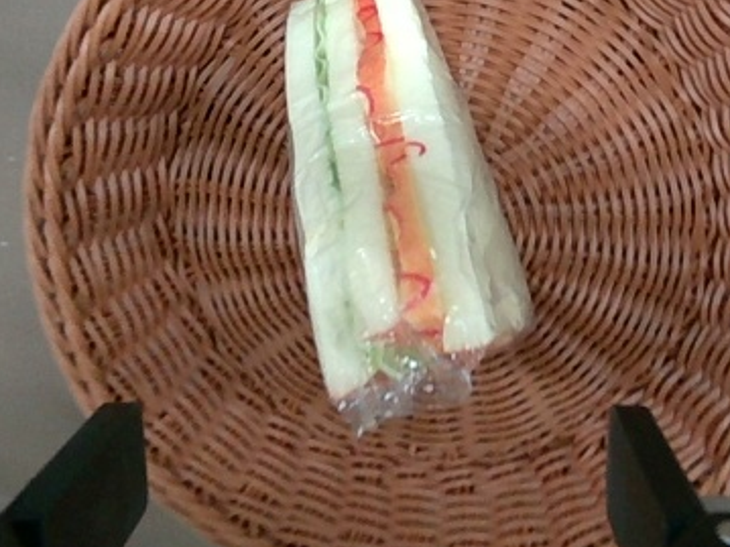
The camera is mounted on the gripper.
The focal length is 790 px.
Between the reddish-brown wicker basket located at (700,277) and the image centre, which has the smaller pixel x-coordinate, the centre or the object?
the centre

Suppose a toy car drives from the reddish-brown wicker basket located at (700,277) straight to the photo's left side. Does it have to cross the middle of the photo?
yes

